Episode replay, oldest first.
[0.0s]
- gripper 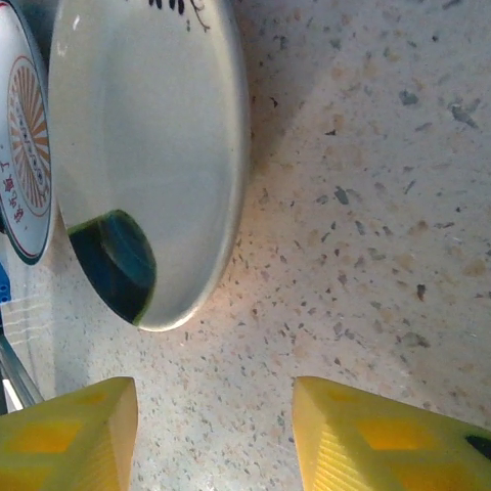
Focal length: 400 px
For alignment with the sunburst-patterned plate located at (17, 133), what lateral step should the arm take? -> left: 15.2 cm
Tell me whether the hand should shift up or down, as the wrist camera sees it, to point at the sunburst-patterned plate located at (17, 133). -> up
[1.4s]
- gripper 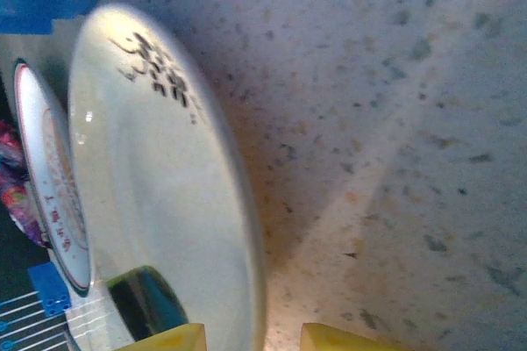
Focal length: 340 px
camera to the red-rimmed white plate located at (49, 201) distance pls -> approximately 32.4 cm
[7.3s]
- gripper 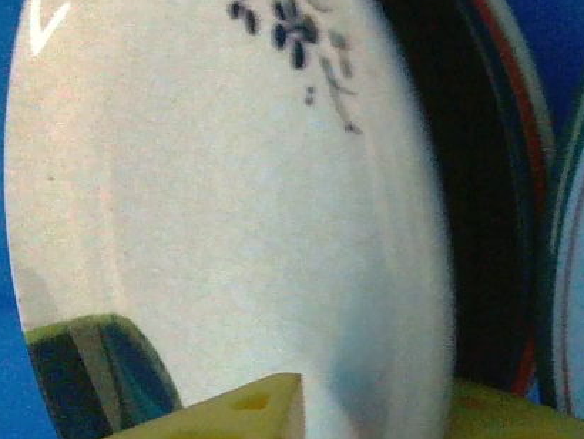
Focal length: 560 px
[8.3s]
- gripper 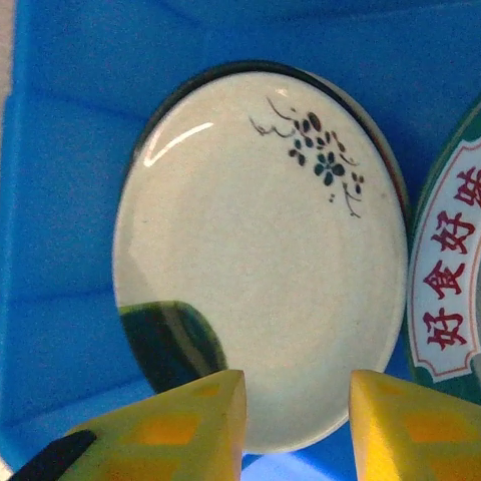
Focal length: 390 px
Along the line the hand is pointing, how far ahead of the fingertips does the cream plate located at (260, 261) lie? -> approximately 8.6 cm
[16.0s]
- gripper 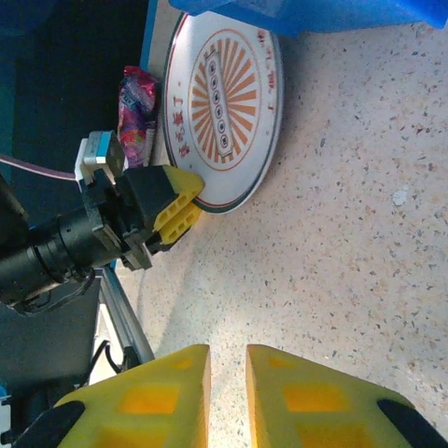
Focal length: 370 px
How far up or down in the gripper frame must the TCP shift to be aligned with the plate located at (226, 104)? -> up: 3.0 cm
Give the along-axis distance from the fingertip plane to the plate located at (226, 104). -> approximately 25.1 cm
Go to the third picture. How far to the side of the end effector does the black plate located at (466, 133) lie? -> right: 1.5 cm
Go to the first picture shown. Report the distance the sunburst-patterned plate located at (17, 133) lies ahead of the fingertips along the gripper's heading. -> approximately 25.2 cm
